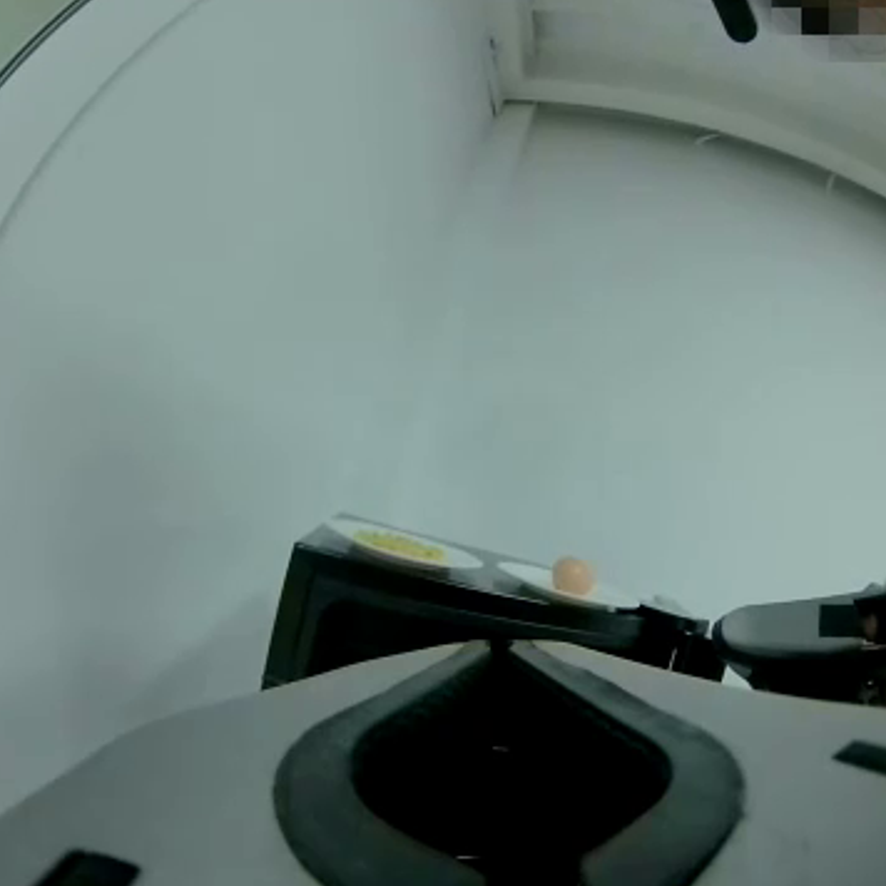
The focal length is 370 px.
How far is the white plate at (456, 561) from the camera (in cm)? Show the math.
Actual size ≈ 14.6 cm
Edges: (330, 530), (478, 566)
Size in the image = sqrt((478 - 330)^2 + (566 - 530)^2) = 152 px
Distance from the camera = focal length * actual size / size in the image = 370 * 14.6 / 152 = 35.5 cm
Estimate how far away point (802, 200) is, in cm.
107.1
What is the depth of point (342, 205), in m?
0.674
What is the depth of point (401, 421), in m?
1.094
